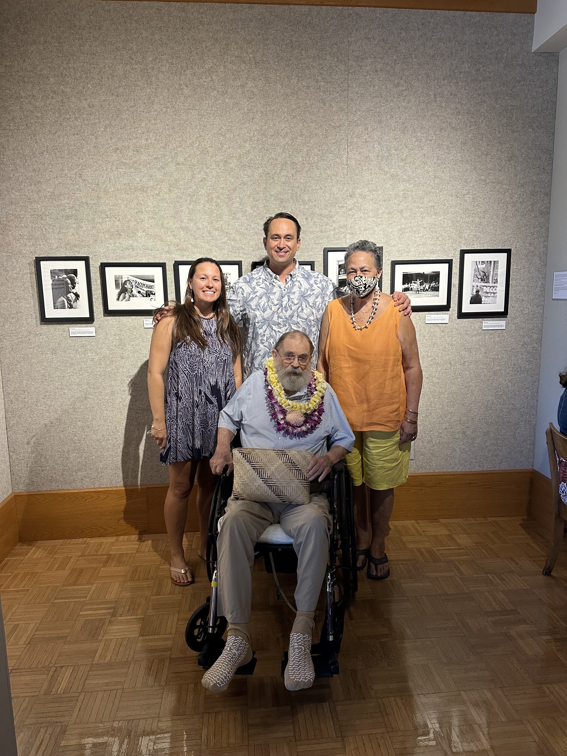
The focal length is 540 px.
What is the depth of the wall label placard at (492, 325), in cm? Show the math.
Endpoints: (482, 325), (505, 325)
Physical size ≈ 16.6 cm
Apparent size = 505 - 482 = 23 px
Distance from the camera = focal length · physical size / apparent size = 540 · 16.6 / 23 = 389.7 cm
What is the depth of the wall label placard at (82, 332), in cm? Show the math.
Endpoints: (69, 332), (95, 331)
Physical size ≈ 17.1 cm
Apparent size = √((95 - 69)² + (332 - 331)²) = 26 px
Distance from the camera = focal length · physical size / apparent size = 540 · 17.1 / 26 = 355.2 cm
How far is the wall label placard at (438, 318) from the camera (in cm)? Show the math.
Endpoints: (425, 318), (449, 318)
Physical size ≈ 16.6 cm
Apparent size = 449 - 425 = 24 px
Distance from the camera = focal length · physical size / apparent size = 540 · 16.6 / 24 = 373.5 cm
